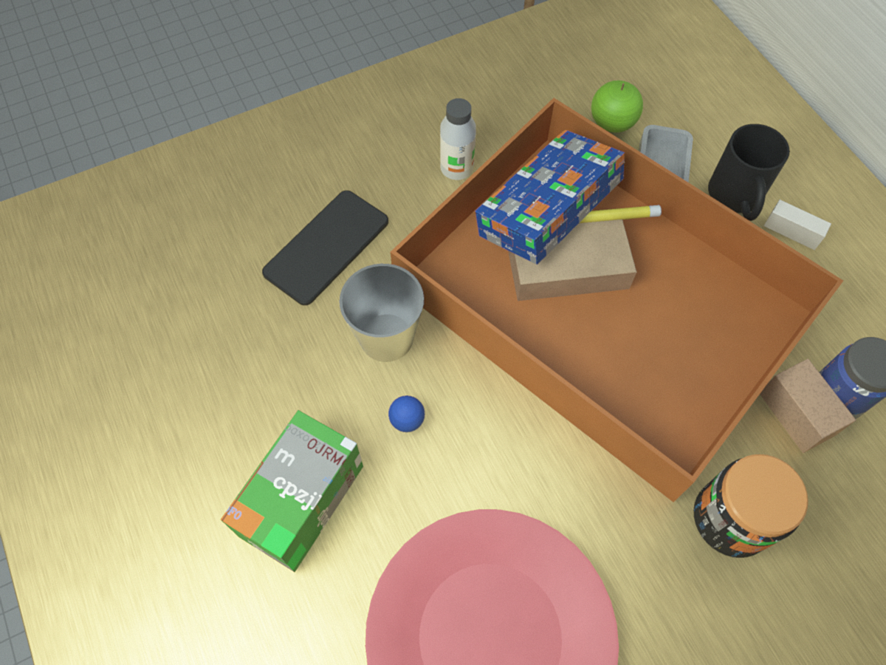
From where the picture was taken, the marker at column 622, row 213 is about 928 mm away.
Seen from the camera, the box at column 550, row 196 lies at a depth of 896 mm.
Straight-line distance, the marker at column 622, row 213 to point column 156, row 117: 1742 mm.
